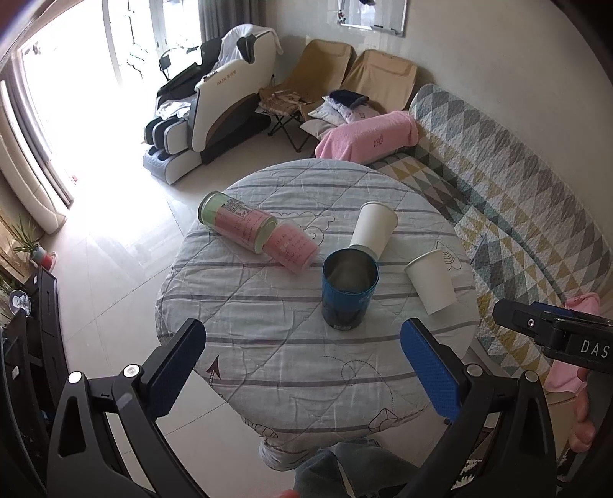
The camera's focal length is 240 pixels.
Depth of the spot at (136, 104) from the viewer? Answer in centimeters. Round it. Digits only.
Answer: 168
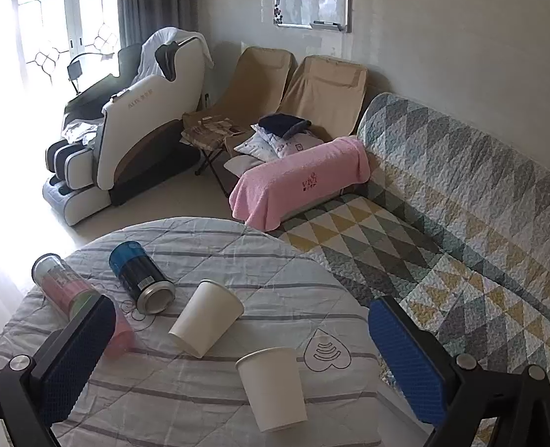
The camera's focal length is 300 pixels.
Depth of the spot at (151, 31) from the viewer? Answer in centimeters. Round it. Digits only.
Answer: 209
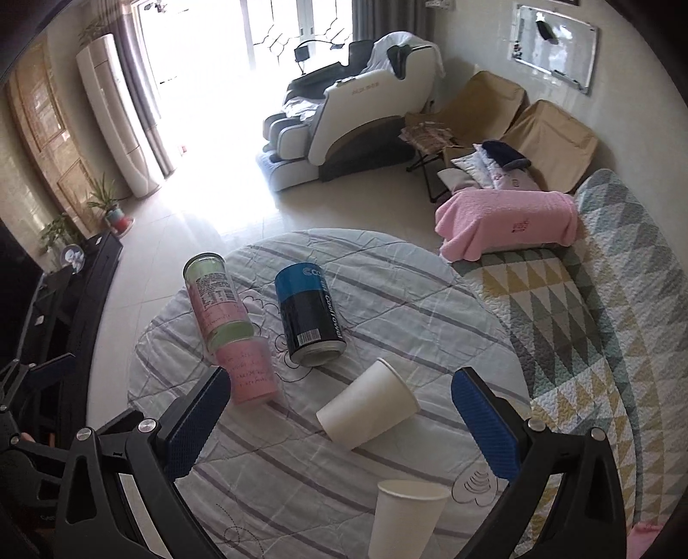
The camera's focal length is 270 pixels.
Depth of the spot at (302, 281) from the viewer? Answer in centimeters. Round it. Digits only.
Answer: 31
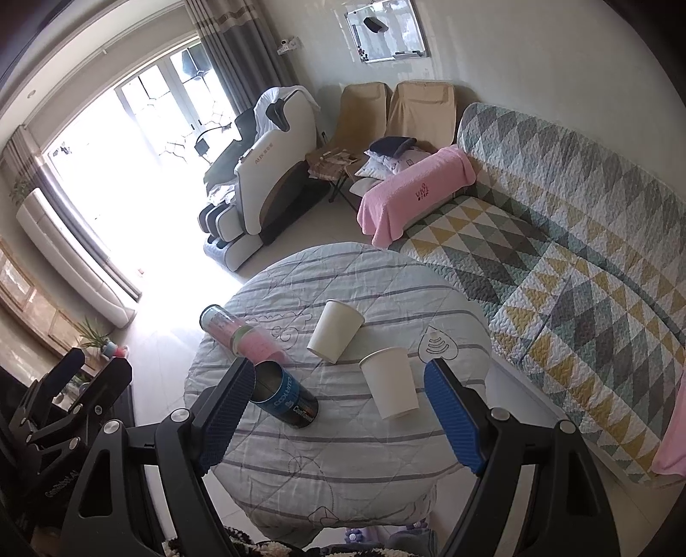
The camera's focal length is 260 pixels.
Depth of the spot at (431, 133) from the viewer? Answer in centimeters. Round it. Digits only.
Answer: 125
